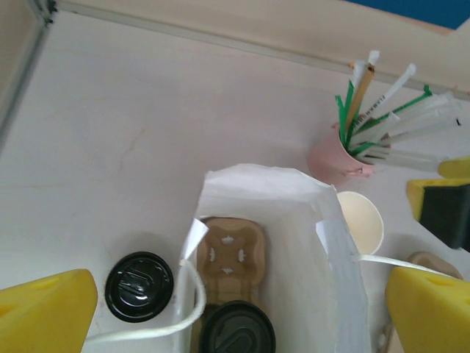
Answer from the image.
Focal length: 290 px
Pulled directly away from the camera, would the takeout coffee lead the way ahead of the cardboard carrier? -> No
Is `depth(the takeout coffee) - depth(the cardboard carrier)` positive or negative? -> Negative
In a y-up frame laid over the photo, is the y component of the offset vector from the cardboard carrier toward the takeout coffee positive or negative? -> Negative
